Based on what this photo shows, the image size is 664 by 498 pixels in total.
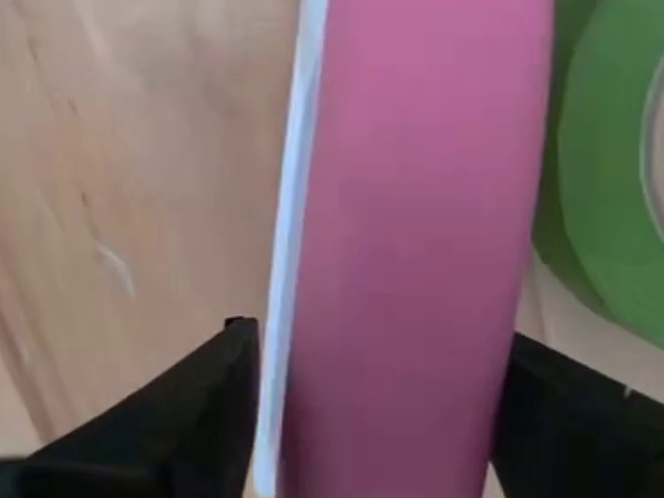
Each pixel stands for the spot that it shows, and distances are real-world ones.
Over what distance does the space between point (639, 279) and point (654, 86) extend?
4.3 cm

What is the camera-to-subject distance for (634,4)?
0.393ft

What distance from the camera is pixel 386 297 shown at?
0.257ft

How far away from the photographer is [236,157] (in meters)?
0.139

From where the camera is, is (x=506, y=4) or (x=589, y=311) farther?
(x=589, y=311)

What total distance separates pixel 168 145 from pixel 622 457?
11.2 centimetres

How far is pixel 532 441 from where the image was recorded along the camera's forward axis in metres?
0.081

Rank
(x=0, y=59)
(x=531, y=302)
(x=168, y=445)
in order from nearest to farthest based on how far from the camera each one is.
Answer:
1. (x=168, y=445)
2. (x=0, y=59)
3. (x=531, y=302)

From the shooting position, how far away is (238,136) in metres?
0.138

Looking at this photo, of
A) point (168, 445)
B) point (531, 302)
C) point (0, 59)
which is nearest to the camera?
point (168, 445)

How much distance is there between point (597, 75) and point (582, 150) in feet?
0.051

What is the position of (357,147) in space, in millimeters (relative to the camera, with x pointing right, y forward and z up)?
(3, 76, 13)

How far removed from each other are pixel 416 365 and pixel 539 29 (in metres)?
0.048

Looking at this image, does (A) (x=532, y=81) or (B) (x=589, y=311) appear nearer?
(A) (x=532, y=81)

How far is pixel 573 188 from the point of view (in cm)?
12.8

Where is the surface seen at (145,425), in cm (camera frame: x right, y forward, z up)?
(-2.2, 6.6, -2.0)

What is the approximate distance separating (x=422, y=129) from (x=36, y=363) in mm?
117

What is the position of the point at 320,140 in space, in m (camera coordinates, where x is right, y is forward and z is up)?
(-0.002, 0.079, 0.015)

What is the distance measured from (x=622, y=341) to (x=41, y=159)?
0.162 metres

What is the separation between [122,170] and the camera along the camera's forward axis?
0.135 metres

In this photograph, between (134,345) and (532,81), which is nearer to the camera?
(532,81)

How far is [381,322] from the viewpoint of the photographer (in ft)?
0.258

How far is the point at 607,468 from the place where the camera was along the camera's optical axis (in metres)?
0.064
